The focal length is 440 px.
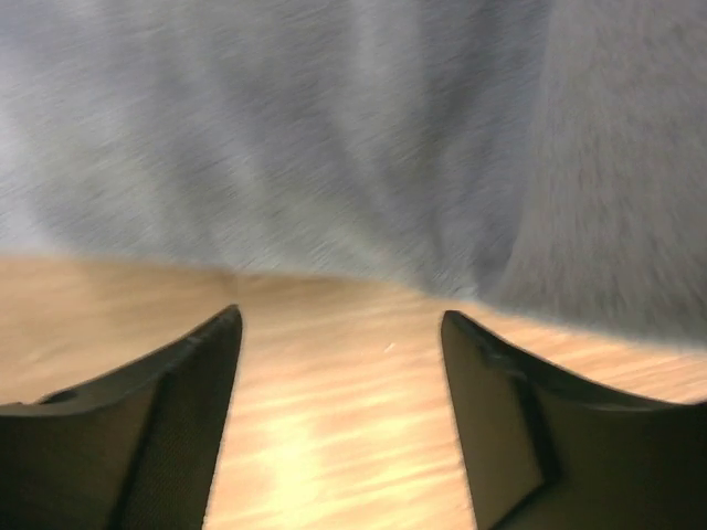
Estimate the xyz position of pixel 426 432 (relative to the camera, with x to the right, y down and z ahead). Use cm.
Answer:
(3.5, 8.0, 21.1)

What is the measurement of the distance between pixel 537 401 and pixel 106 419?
0.234 feet

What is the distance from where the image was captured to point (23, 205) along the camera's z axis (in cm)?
12.9

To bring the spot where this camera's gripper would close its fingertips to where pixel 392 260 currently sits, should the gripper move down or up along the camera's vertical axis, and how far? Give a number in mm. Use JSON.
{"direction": "up", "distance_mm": 21}

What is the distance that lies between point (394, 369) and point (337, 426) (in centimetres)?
3.7

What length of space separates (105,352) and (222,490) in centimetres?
8.5

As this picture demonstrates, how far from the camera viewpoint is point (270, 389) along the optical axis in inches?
6.98

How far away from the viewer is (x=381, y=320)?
0.179m

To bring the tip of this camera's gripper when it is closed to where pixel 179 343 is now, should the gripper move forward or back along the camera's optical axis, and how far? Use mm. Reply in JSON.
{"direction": "back", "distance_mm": 41}

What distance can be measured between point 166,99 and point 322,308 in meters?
0.089

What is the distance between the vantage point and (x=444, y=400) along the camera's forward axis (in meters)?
0.205

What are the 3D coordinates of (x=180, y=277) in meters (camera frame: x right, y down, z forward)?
(-0.060, 0.004, 0.150)

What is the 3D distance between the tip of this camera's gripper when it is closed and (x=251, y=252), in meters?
0.041

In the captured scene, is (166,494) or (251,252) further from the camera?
(251,252)

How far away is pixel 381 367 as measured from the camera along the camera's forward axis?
0.188 meters

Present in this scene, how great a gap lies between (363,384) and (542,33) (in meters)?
0.152

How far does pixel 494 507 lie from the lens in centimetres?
9.9

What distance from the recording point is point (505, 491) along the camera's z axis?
0.303 ft

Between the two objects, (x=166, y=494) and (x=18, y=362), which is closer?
(x=166, y=494)

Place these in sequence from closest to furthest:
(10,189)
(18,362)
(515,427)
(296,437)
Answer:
(515,427) → (10,189) → (18,362) → (296,437)

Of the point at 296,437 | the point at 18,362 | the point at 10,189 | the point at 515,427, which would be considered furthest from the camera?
the point at 296,437

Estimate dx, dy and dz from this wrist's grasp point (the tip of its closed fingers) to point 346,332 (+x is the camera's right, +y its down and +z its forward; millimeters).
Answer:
(0, 8, 27)

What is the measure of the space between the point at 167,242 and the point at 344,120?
7.1 cm

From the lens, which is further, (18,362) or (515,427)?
(18,362)

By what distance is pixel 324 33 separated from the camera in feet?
0.434

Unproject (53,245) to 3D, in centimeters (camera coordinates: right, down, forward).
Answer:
(-9.5, -0.7, 13.5)

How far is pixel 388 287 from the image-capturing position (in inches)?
6.82
